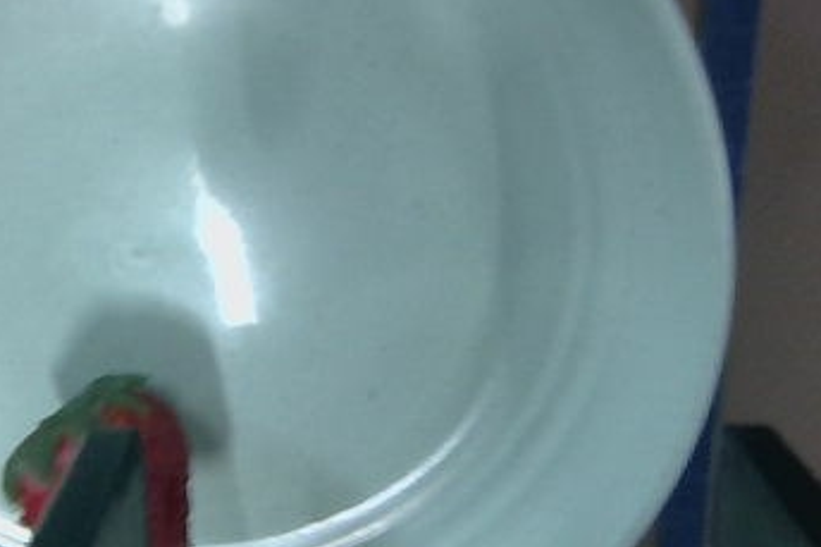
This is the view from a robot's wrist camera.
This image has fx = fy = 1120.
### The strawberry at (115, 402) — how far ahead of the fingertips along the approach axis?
4.5 cm along the approach axis.

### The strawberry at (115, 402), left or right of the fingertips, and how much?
5.6 cm left, more or less.

